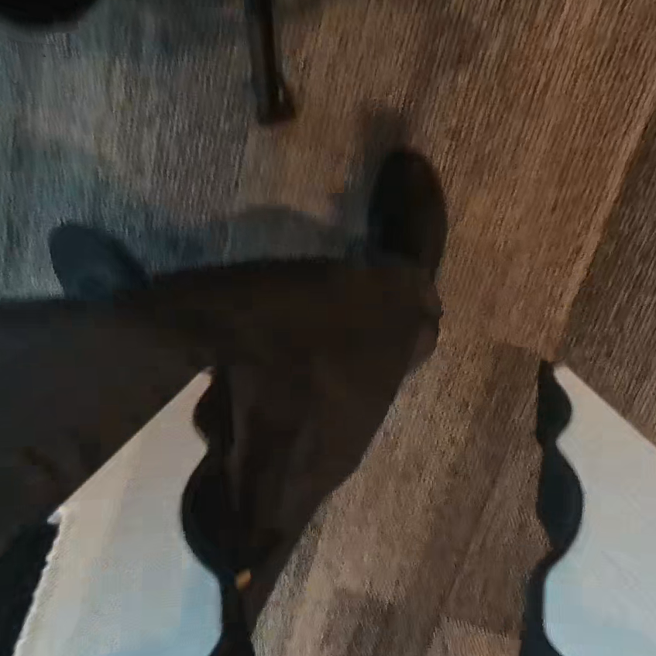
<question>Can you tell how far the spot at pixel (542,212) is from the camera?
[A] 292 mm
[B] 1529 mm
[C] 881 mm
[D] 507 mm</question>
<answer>C</answer>
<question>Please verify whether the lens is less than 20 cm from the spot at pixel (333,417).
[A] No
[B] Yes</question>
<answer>A</answer>
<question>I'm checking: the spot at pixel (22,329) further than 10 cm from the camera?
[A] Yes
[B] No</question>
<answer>A</answer>
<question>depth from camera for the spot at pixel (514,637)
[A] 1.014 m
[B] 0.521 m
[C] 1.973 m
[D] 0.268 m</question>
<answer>A</answer>
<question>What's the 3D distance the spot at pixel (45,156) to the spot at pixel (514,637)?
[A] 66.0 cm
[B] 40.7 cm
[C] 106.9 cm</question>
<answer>C</answer>
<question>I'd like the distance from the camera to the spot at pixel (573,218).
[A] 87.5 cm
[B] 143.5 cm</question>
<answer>A</answer>
